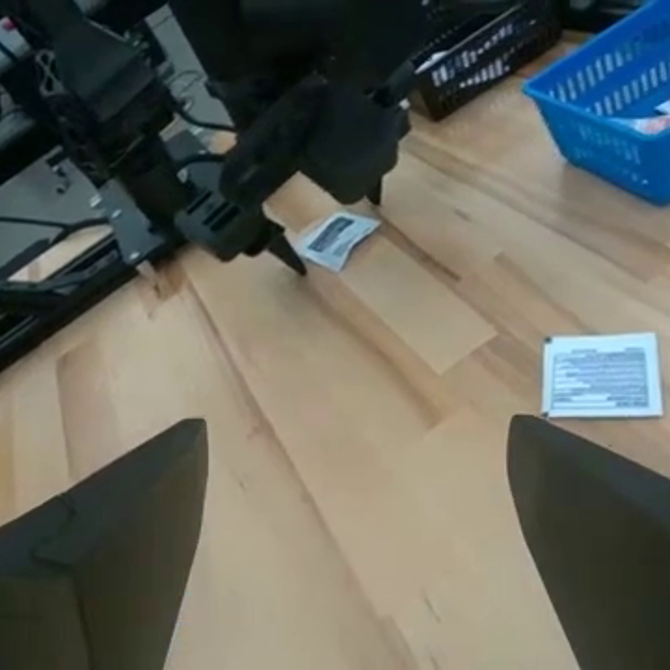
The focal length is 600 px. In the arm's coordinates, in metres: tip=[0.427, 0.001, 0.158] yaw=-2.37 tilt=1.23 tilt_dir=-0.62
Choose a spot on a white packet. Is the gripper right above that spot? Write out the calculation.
White packet: at (330, 242)
Spot straight below the gripper: below the picture
Offset right in the picture ≈ -0.067 m
Offset up in the picture ≈ 0.313 m
Picture right, in the arm's axes = (cos(yaw), sin(yaw)) = (cos(-2.37), sin(-2.37)) = (-0.717, -0.697)
Picture up, in the arm's axes = (-sin(yaw), cos(yaw)) = (0.697, -0.717)
Move = offset right × picture right + offset up × picture up = -0.067 × (-0.717, -0.697) + 0.313 × (0.697, -0.717) = (0.266, -0.178) m
Goal = tip + move = (0.427, 0.001) + (0.266, -0.178) = (0.693, -0.177) m
Distance to move = √(0.266² + (-0.178)²) = 0.320 m
Lined up (within 0.02 m)? 0.320 ≥ 0.02, so no
